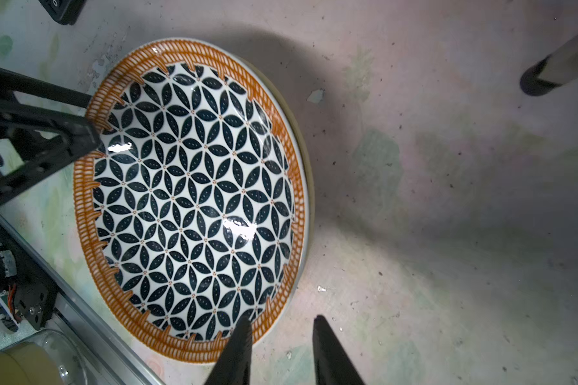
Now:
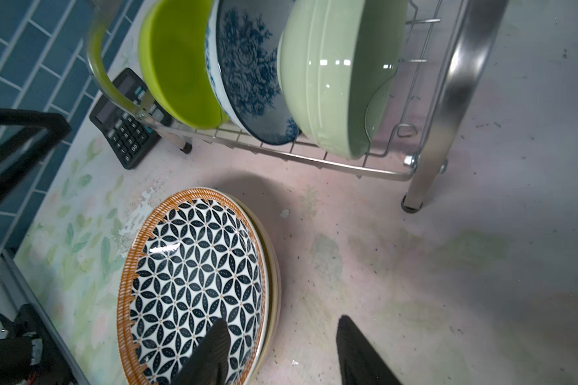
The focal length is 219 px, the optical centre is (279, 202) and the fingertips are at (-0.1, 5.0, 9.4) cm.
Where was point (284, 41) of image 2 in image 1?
out of view
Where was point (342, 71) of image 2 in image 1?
out of view
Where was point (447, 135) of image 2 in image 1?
out of view
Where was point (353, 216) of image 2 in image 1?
[430, 100]
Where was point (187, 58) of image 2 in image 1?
out of view
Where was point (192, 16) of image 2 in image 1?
out of view
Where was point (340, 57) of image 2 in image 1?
out of view
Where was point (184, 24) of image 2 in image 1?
out of view
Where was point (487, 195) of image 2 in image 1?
out of view
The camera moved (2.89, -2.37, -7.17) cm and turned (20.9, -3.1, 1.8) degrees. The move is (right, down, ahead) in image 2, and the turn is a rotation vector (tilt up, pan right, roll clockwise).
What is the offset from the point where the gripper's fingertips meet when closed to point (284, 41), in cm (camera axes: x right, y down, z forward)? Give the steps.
In image 1: out of view, so can't triangulate
Depth by eye ≈ 12.5 cm
Right of the camera ≈ 0.3 cm
Down from the camera ≈ -8.7 cm
Offset = (right, down, depth) - fingertips = (0.3, -8.7, 12.5) - (-0.1, 5.0, 9.4) = (0.4, -13.7, 3.1) cm
Between the fingers? no
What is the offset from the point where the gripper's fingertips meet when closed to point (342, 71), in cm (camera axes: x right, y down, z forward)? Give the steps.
In image 1: out of view, so can't triangulate
Depth by eye ≈ 10.2 cm
Right of the camera ≈ 2.9 cm
Down from the camera ≈ -5.8 cm
Offset = (right, down, depth) - fingertips = (2.9, -5.8, 10.2) - (-0.1, 5.0, 9.4) = (3.0, -10.8, 0.8) cm
Between the fingers? no
